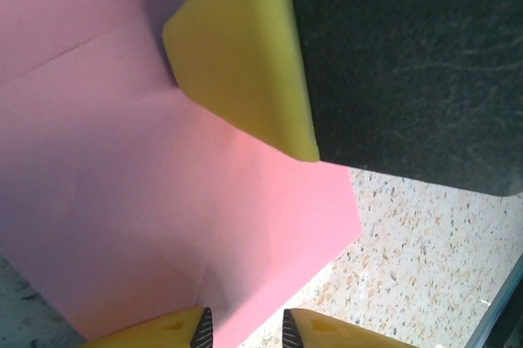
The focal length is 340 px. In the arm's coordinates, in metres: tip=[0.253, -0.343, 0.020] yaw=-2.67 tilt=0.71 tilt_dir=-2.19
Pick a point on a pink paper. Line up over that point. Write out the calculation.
Pink paper: at (139, 210)
Going straight down, the gripper lands at: (227, 311)
Gap right in the image ≈ -0.025 m
Gap up in the image ≈ 0.033 m
Image right, in the arm's axes = (cos(yaw), sin(yaw)) = (cos(-2.67), sin(-2.67)) = (-0.891, -0.454)
Image up, in the arm's axes = (-sin(yaw), cos(yaw)) = (0.454, -0.891)
Move = gap right · image right + gap up · image up = -0.025 · (-0.891, -0.454) + 0.033 · (0.454, -0.891) = (0.037, -0.018) m
Target = tip + move = (0.253, -0.343) + (0.037, -0.018) = (0.290, -0.361) m
Length of the move = √(0.037² + (-0.018)²) = 0.041 m
Already lined up (within 0.02 m)? 0.041 ≥ 0.02, so no
